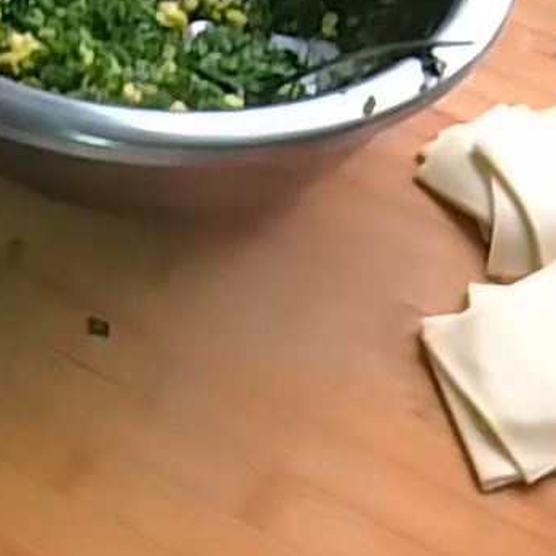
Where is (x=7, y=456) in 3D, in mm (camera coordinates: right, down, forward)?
(-91, 60, 329)

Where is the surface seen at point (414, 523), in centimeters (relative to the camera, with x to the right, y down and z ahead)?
(4.6, 8.2, 33.3)

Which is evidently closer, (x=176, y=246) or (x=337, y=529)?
(x=337, y=529)

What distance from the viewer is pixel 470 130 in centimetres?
43.0

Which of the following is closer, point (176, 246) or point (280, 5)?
point (176, 246)

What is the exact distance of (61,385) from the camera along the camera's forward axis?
34.7 centimetres

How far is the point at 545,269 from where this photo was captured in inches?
15.44

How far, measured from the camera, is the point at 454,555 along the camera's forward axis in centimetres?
32.8

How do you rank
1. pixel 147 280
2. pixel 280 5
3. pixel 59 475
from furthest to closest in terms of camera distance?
1. pixel 280 5
2. pixel 147 280
3. pixel 59 475

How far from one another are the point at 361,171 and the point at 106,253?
11.7 cm

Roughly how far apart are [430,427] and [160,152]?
137 millimetres

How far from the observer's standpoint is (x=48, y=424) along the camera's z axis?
0.34 metres

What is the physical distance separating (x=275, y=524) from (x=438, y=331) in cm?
9.6

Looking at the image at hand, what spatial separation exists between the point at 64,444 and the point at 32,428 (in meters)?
0.01

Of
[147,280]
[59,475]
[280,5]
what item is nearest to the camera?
[59,475]

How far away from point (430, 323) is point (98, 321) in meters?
0.12

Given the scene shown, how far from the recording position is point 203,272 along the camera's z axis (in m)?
0.38

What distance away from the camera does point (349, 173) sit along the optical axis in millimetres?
421

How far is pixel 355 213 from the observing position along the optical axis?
1.336 ft

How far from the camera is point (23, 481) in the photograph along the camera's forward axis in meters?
0.33

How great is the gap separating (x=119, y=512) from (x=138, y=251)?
0.339 feet

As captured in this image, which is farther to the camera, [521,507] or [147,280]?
[147,280]

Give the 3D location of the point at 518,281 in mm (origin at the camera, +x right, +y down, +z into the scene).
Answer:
(94, 1, 389)
